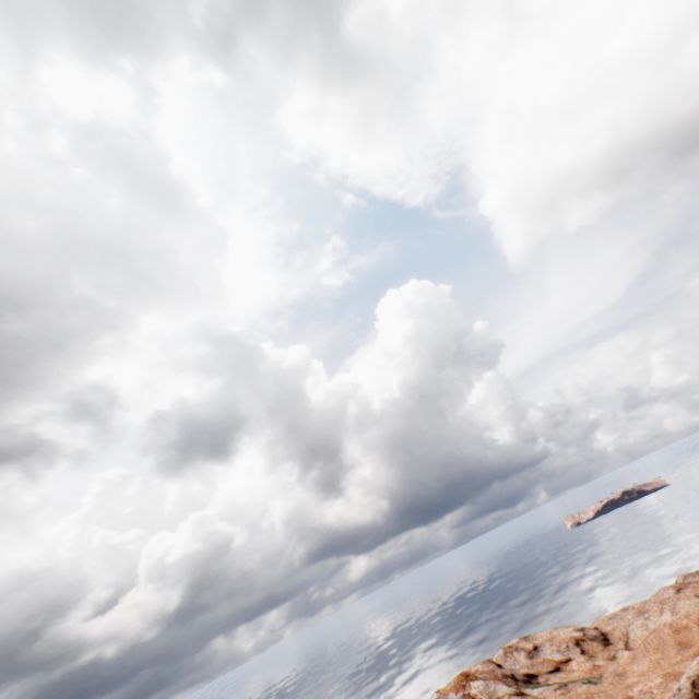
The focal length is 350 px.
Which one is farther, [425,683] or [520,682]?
[425,683]

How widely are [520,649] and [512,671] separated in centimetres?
654

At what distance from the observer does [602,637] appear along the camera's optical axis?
3378 centimetres

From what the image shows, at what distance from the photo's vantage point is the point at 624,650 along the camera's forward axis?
30.7 m

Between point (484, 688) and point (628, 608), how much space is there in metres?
34.2

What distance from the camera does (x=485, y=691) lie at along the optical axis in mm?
20531

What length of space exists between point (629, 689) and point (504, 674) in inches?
450

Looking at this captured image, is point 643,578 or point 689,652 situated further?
point 643,578

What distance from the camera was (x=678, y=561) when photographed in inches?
2901

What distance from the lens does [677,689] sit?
13258 mm

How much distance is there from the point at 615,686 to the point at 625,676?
8284 millimetres

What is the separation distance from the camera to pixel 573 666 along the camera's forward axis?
1152 inches

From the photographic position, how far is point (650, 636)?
2764 cm

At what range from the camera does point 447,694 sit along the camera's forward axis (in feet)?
71.4

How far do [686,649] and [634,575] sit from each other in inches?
2876

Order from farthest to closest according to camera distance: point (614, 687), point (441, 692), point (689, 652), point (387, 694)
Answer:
point (387, 694) > point (689, 652) > point (441, 692) > point (614, 687)

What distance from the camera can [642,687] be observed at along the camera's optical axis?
17.8 m

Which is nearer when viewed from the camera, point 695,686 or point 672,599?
point 695,686

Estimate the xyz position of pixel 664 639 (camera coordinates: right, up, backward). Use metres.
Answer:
(23.93, -22.03, -26.55)

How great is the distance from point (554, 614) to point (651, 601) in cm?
5482

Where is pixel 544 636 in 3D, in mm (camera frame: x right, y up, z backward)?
(20256, -29788, -36312)

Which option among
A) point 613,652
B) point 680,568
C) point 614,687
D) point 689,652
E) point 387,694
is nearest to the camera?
point 614,687

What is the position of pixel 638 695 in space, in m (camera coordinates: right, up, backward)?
(14.46, -17.31, -17.50)
